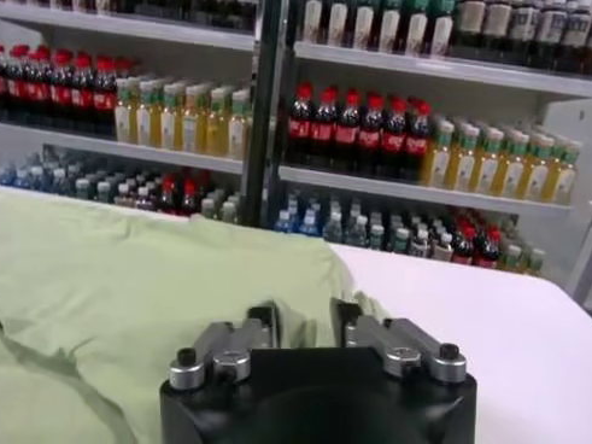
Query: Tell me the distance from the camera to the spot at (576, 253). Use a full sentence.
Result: Looking through the camera, the spot at (576, 253) is about 118.8 centimeters away.
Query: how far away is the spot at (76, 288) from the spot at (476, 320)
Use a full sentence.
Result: The 3D distance between the spot at (476, 320) and the spot at (76, 288) comes to 37.5 centimeters.
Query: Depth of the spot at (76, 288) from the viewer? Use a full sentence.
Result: Measured from the camera, the spot at (76, 288) is 34.4 centimeters away.
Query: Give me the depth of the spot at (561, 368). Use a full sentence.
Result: In camera coordinates, the spot at (561, 368) has a depth of 33.8 centimeters.
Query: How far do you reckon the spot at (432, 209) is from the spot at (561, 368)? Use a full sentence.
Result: The actual distance between the spot at (432, 209) and the spot at (561, 368) is close to 111.4 centimeters.
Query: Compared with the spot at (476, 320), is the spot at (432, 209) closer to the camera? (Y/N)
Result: N.
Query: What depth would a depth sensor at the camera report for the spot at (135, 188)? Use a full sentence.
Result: From where the picture was taken, the spot at (135, 188) is about 134.4 centimeters away.
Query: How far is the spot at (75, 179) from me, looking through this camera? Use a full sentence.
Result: The spot at (75, 179) appears at a camera distance of 135.3 centimeters.
